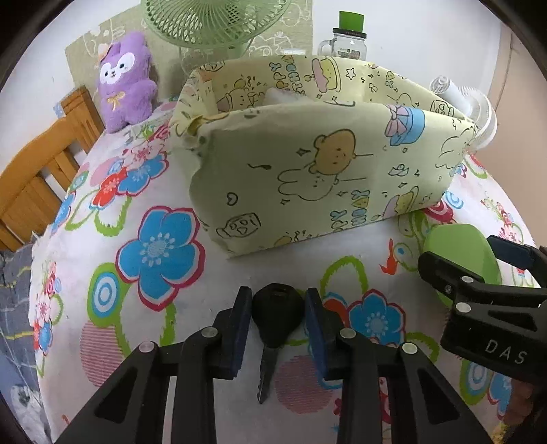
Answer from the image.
Q1. Depth-wise, which is further back, the spot at pixel (282, 85) or the box at (308, 178)? Format: JSON
A1. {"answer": "spot at pixel (282, 85)"}

Q2. Say the depth of the key at (276, 315). In cm, please. Format: JSON
A2. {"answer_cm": 11.4}

Q3. Is the spot at pixel (280, 142) further away from the camera than the spot at pixel (417, 272)? Format: JSON
A3. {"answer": false}

Q4. How much is the distance from the spot at pixel (339, 207) to the key at (276, 315)? In cm, please. Format: JSON
A4. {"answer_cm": 7.2}

Q5. Looking at this photo, is the spot at pixel (126, 141) or the spot at pixel (339, 207) farther from where the picture was taken? Format: JSON
A5. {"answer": "spot at pixel (126, 141)"}

Q6. For this image, determine the depth of the spot at pixel (267, 225). In cm, please. Format: JSON
A6. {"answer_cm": 11.5}

